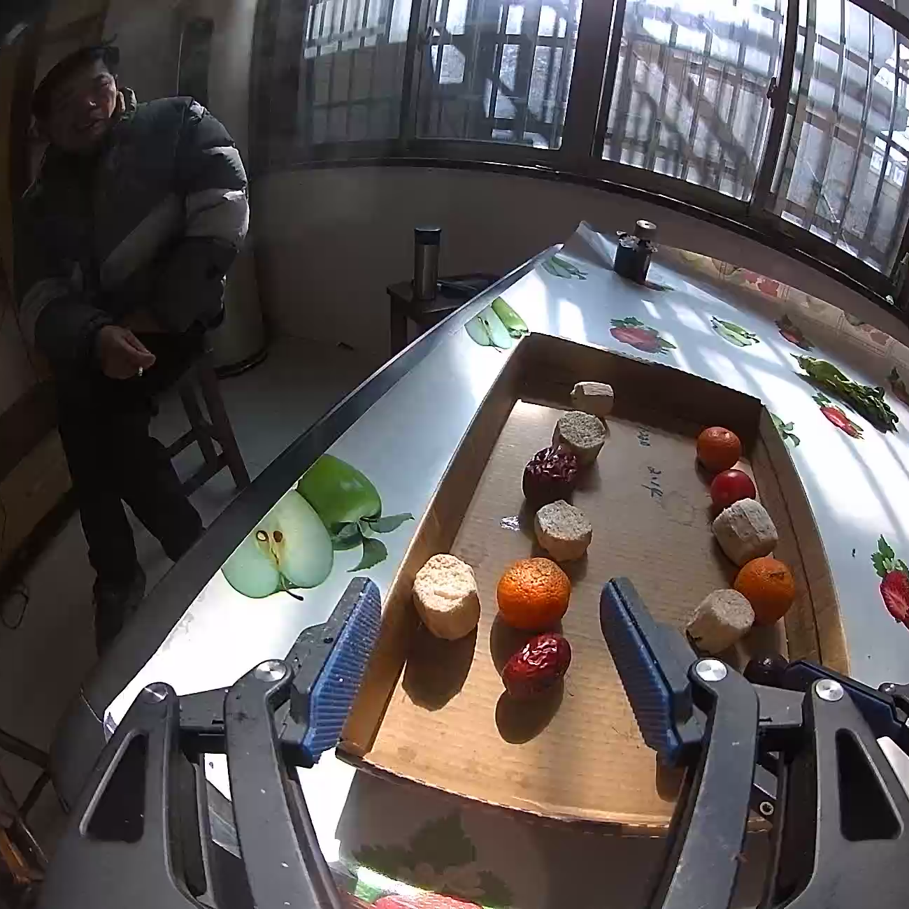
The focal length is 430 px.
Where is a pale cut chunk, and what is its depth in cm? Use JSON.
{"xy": [445, 596], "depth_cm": 15.9}
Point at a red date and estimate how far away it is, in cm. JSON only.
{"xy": [536, 664], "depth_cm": 15.0}
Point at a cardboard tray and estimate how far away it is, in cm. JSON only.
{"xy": [423, 559], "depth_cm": 17.8}
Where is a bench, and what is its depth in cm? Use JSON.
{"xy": [807, 391], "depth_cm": 41.5}
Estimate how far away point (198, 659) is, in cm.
13.5
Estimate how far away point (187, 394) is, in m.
1.058
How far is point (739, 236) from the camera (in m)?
0.998
